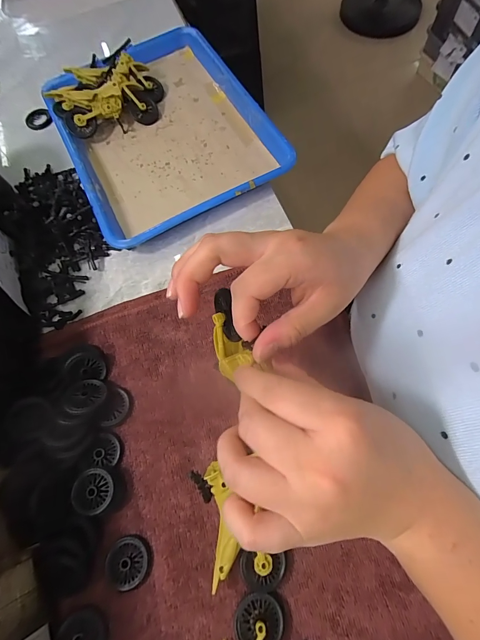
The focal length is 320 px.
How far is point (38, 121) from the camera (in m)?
0.47
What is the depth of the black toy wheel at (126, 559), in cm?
27.1
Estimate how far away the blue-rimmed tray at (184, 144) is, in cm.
44.2
